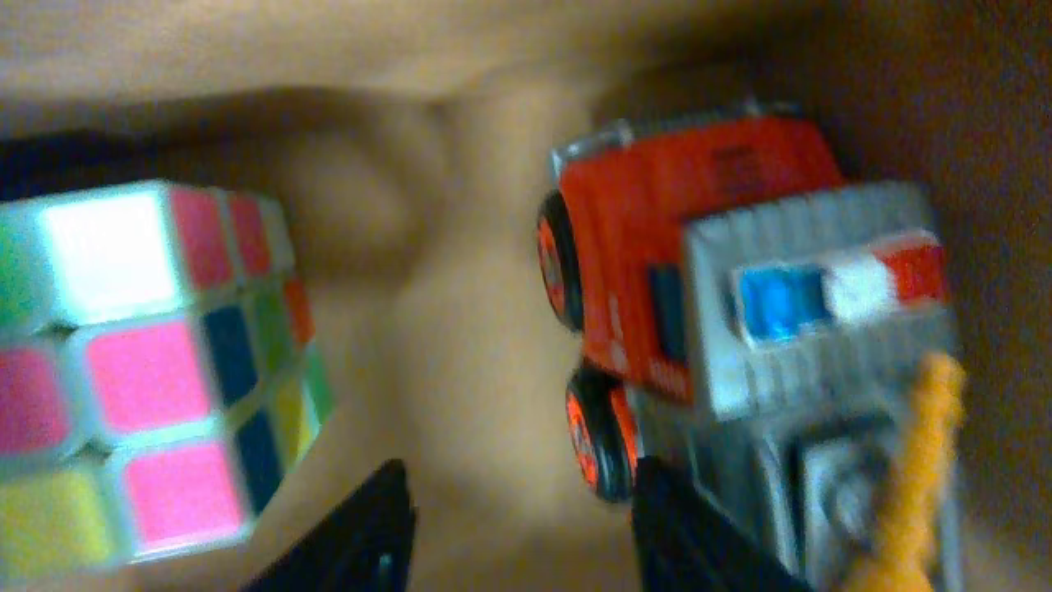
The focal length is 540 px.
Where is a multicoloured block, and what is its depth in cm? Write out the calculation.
Position in the image: (166, 400)
Opposite edges: (166, 183), (166, 555)
Span in the image = 555 − 183 = 372 px
True span ≈ 5.8 cm
Depth = focal length × true span ÷ span in the image = 540 × 5.8 ÷ 372 = 8.4 cm
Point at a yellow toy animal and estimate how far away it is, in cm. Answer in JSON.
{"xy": [893, 569], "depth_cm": 7.1}
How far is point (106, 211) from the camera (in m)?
0.075
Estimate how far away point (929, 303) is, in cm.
7.2
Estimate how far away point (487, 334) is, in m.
0.143
